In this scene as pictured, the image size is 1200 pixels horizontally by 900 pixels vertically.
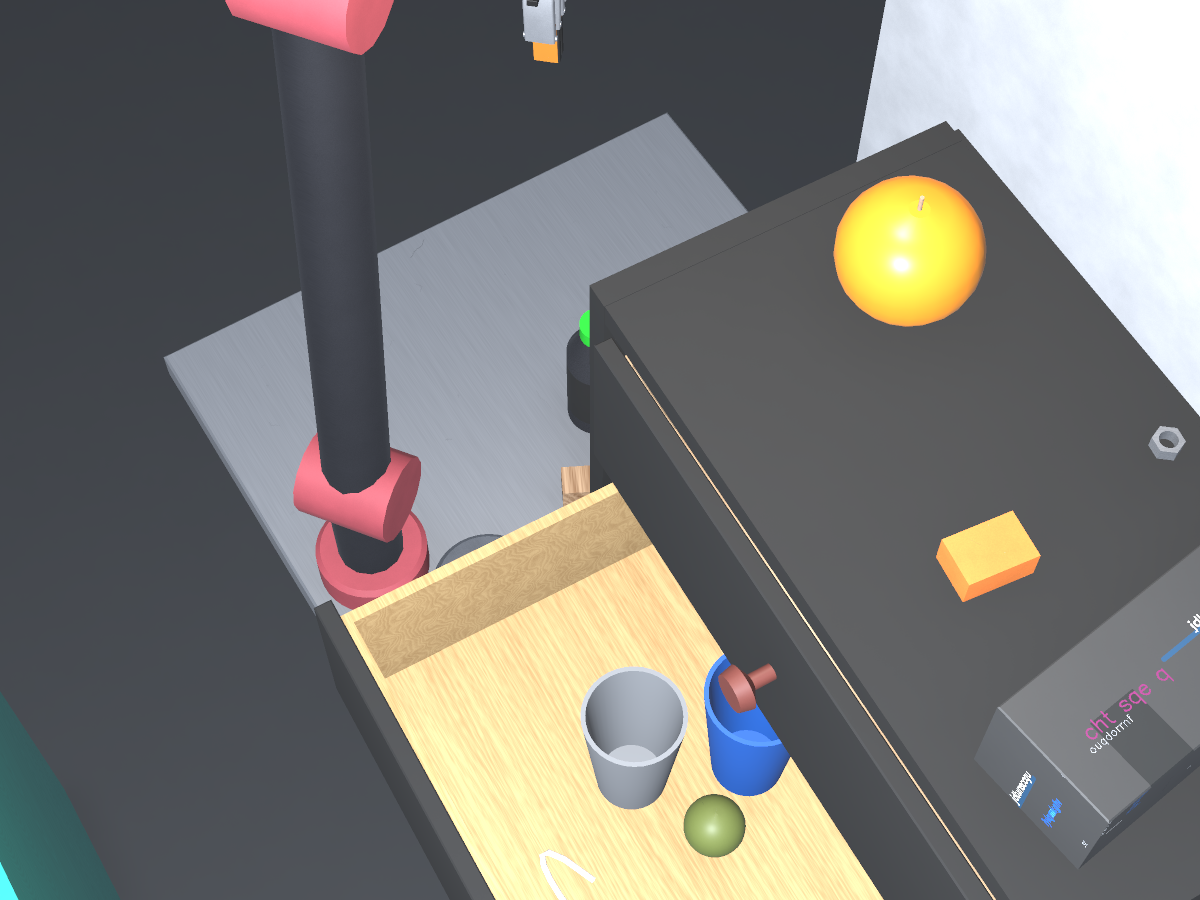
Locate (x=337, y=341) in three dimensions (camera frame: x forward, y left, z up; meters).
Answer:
(1.274, 0.170, 0.070)

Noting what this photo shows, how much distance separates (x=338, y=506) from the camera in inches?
55.78

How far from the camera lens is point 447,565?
1.258 metres

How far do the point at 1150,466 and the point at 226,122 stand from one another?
183.7 centimetres

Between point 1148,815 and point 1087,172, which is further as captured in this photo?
point 1087,172

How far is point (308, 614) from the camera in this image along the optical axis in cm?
229.3

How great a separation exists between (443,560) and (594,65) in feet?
4.426

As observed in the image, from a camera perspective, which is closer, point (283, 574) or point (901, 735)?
point (901, 735)

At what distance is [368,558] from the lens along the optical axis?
149.2 centimetres

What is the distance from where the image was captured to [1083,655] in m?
0.945

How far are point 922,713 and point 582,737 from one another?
1.168 ft

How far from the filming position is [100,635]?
7.475 feet

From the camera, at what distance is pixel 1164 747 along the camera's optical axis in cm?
92.1

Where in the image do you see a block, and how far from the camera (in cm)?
[987, 556], 102.5 cm

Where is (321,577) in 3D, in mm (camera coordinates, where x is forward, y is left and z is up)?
(1537, 218, -100)

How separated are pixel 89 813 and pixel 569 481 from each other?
0.891 meters

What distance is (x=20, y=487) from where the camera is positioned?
2.377 m

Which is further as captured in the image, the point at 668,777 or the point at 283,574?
the point at 283,574
